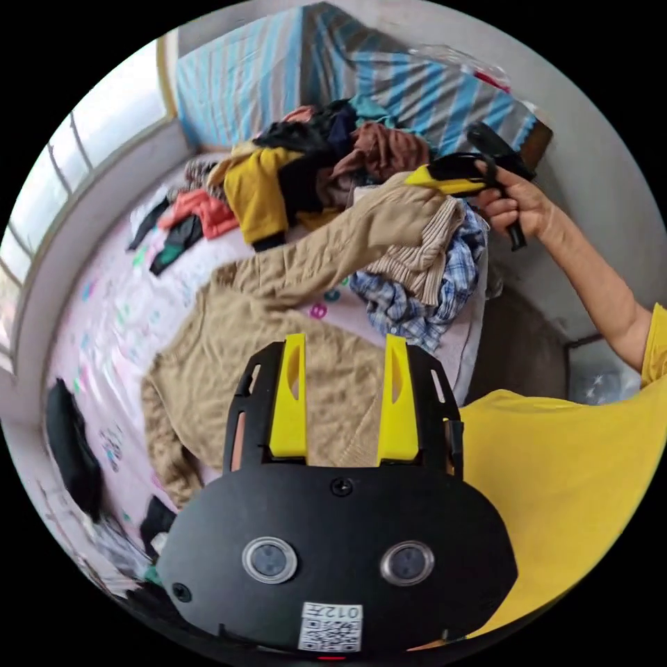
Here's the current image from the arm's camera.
hey which is further back, the surface at (211, 210) or the surface at (247, 351)
Answer: The surface at (211, 210) is the more distant one.
Can you measure the beige cotton jacket seen at (243, 326) to the surface at (211, 210)? Answer in metres.
Answer: The distance is about 0.502 meters.
How far is the surface at (240, 285) from me, looking through this camera? Answer in metres.
Answer: About 0.515 meters from the camera.
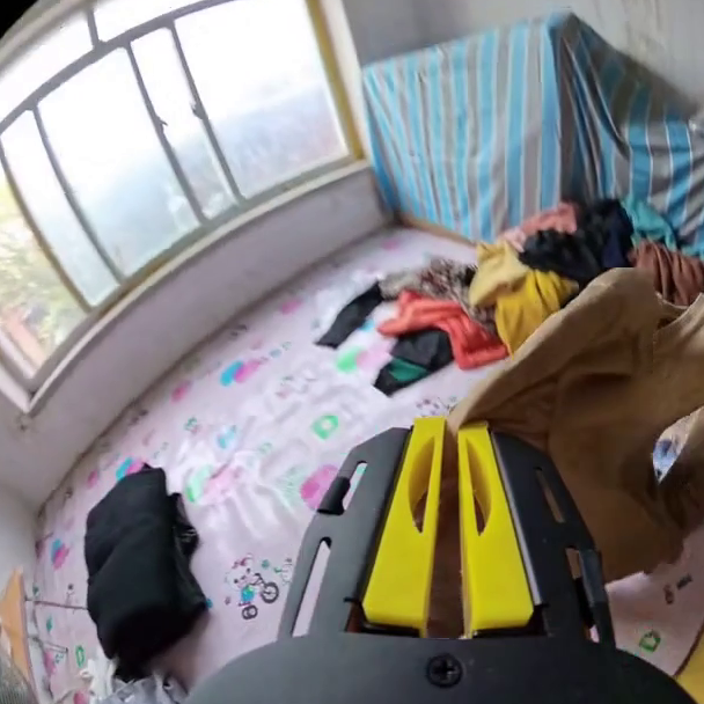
hey which is further back, the surface at (683, 586) or the surface at (489, 283)
Answer: The surface at (489, 283) is the more distant one.
Can you measure the surface at (489, 283) to the surface at (683, 586)? Answer in metres.
Answer: The distance is about 0.917 meters.
How far is the surface at (537, 309) from me, looking through this camera? Answer in metres.
Answer: About 0.777 meters from the camera.
